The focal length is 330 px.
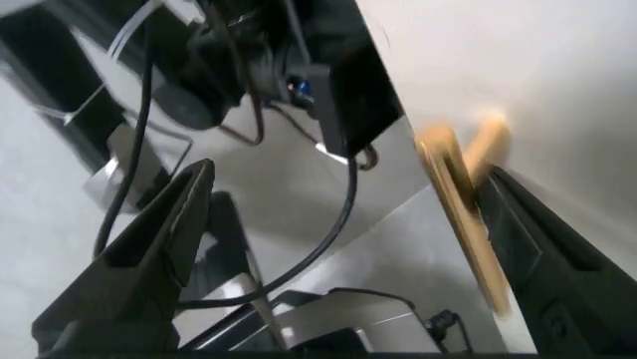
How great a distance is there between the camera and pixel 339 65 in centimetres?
20.1

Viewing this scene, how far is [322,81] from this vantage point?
20.6 cm

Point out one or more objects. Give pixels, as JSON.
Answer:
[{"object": "brass bar handle", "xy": [460, 214]}]
